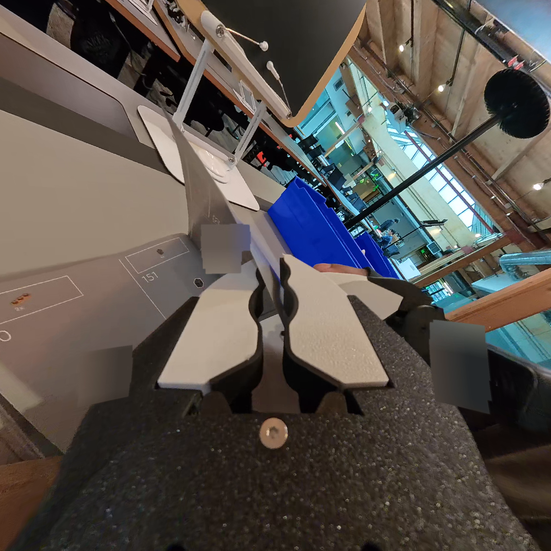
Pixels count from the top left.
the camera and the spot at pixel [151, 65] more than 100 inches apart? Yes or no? No.
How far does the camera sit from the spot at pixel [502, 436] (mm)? Looks like 258 millimeters.
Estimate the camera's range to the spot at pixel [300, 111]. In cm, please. Depth: 48.6 centimeters.
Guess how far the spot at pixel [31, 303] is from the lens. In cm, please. Around 13.6 centimeters.
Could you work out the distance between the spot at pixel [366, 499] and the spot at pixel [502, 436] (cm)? Best guess: 35.1 centimeters.
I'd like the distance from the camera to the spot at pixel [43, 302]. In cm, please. Looks like 14.0 centimeters.
